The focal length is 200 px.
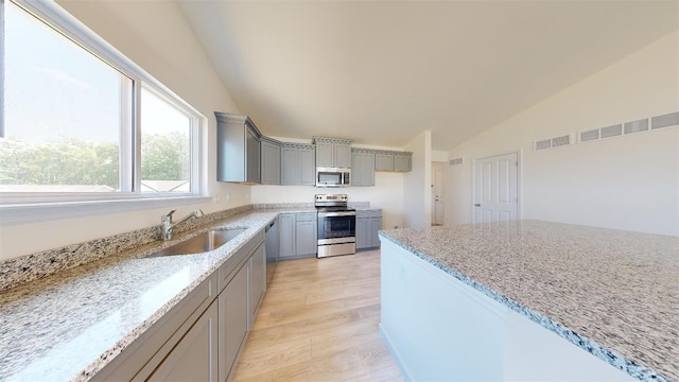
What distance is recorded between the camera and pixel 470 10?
180cm

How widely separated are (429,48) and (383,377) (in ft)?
9.81

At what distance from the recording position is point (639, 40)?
7.43 feet

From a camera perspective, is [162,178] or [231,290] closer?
[231,290]

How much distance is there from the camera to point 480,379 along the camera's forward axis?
797 millimetres

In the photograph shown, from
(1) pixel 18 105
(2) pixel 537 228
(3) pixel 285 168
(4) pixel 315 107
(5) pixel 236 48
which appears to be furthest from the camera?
(3) pixel 285 168

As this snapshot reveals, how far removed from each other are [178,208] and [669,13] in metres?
5.04

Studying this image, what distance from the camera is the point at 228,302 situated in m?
1.18

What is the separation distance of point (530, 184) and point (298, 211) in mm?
3996

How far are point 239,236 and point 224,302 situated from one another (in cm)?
51

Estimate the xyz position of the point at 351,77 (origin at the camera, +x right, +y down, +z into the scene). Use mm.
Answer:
(154, -1428, 2496)

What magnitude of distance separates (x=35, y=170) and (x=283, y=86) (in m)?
2.18

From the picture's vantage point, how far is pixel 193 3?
62.8 inches

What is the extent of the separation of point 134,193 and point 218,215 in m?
1.04

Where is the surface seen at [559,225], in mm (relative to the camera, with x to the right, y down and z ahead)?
(1865, 292, 1673)

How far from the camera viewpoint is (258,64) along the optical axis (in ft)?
7.09

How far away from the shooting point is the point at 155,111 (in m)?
1.55

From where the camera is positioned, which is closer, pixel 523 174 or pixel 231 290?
pixel 231 290

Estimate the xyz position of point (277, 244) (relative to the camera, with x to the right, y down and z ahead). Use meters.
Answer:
(-0.95, 0.82, 3.01)

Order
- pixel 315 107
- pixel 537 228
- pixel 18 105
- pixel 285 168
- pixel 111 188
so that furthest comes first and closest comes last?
pixel 285 168 > pixel 315 107 > pixel 537 228 > pixel 111 188 > pixel 18 105

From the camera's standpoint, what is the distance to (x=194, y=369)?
0.84m

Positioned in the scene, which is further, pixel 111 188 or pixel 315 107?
pixel 315 107

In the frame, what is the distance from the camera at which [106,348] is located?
0.45m
